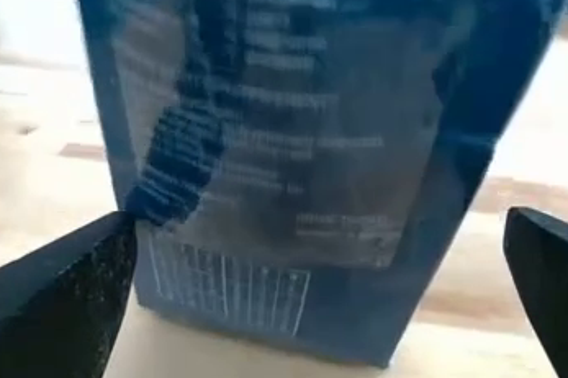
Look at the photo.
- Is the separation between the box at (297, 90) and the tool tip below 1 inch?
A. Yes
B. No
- B
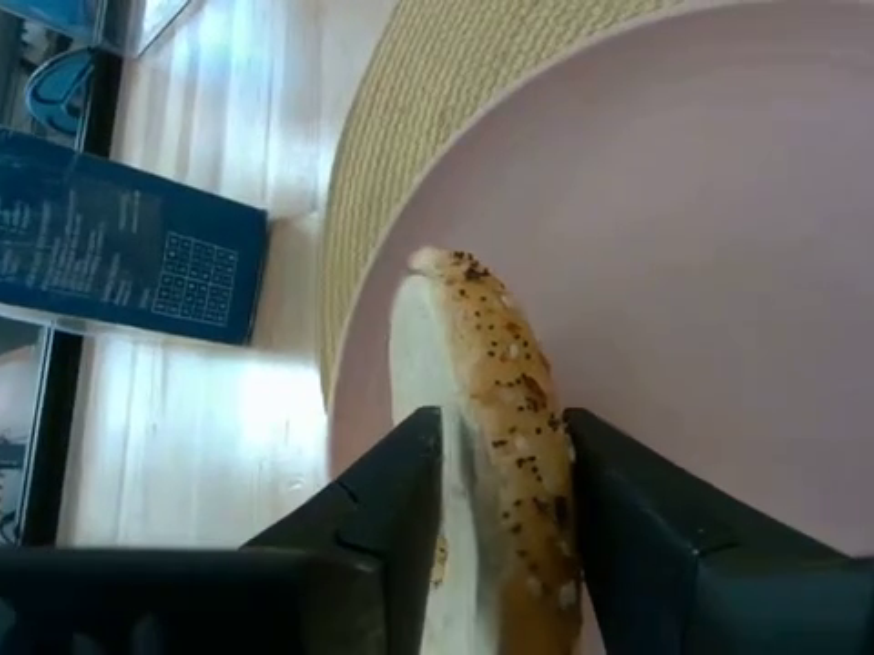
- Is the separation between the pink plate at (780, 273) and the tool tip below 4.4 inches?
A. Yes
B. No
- A
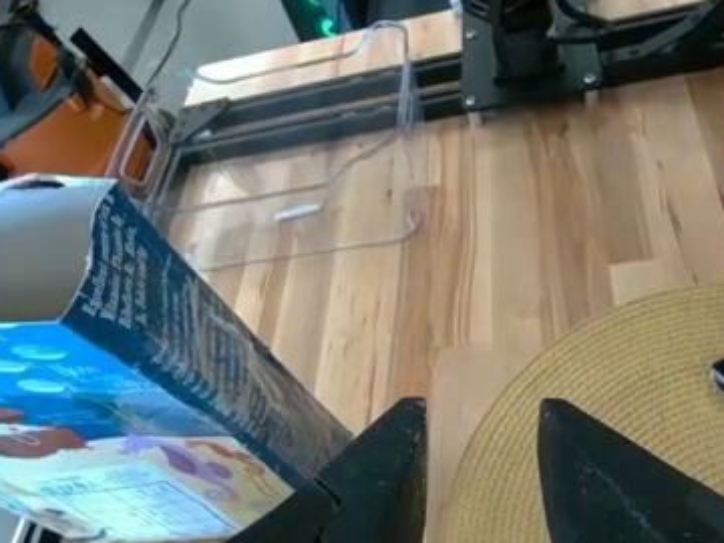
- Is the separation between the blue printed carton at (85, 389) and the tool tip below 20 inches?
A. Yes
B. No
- A
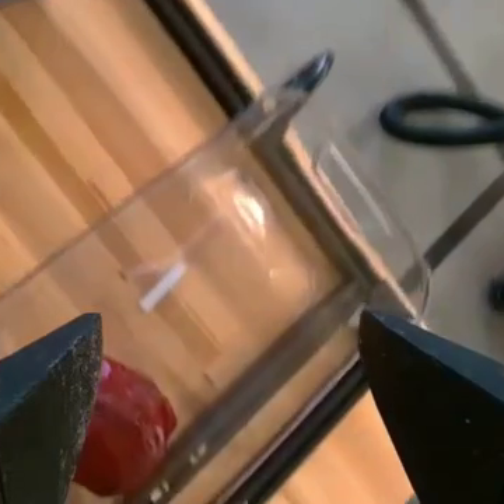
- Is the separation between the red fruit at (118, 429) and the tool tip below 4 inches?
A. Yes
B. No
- B
